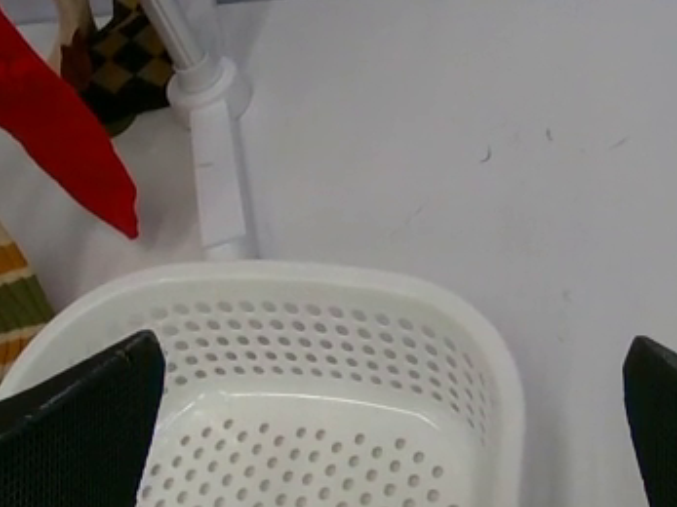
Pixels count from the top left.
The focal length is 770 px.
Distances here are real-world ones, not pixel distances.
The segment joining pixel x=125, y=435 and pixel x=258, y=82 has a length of 49.5 cm.
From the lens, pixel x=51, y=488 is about 10.4 cm away.
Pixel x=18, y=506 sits 9.5 cm from the camera.
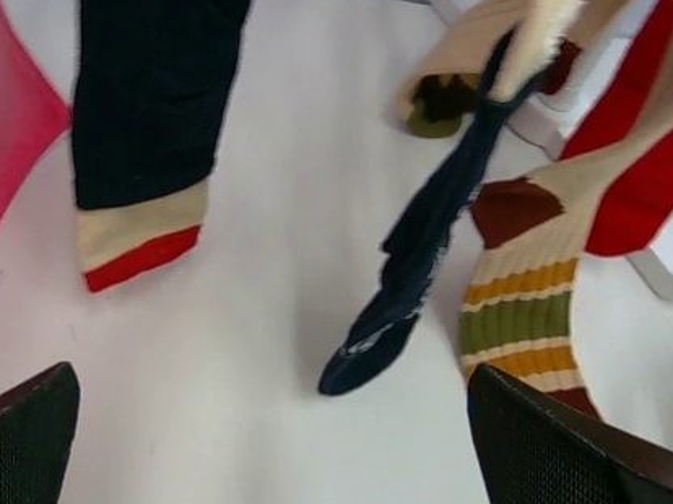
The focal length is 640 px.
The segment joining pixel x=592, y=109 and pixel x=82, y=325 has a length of 30.6 cm.
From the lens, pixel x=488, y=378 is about 14.1 cm away.
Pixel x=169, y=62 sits 22.9 cm from the camera.
